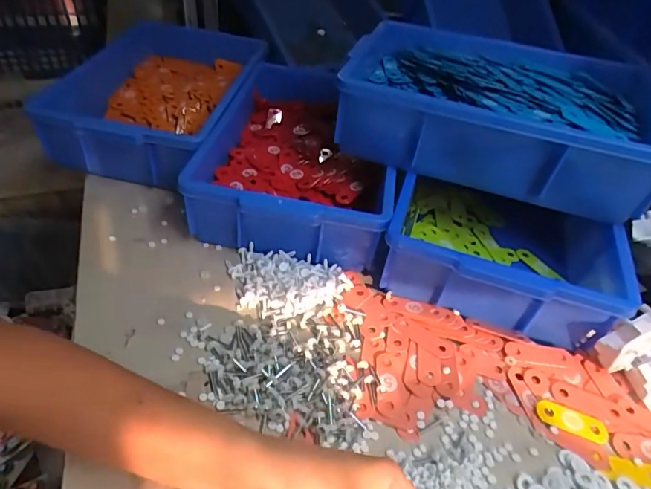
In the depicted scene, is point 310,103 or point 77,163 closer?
point 77,163

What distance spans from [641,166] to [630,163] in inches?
0.43

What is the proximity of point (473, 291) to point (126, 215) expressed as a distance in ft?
1.418

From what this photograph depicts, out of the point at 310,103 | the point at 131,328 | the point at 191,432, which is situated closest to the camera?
the point at 191,432

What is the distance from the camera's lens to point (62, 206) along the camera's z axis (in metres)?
0.985

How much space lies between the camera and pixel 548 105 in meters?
0.554

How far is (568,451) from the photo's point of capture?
0.420 metres

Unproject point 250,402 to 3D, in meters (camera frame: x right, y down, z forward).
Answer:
(-0.070, 0.146, 0.412)

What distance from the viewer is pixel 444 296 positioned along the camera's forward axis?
511 millimetres

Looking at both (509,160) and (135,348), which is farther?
(509,160)

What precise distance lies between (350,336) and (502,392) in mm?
160

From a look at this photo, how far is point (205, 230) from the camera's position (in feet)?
1.774

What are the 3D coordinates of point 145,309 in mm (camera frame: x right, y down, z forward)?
(-194, 70, 473)

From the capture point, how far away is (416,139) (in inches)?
20.68

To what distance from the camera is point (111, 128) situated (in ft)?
1.755

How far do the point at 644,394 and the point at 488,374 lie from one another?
153 millimetres

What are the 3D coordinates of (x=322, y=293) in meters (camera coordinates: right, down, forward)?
(-0.005, 0.057, 0.514)

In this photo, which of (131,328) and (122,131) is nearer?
(131,328)

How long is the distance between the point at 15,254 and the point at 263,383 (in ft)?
2.609

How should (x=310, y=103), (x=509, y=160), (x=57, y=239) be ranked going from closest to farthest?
(x=509, y=160), (x=310, y=103), (x=57, y=239)

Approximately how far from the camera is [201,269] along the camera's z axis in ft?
1.744

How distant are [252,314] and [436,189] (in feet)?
1.123

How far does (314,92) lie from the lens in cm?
73.2
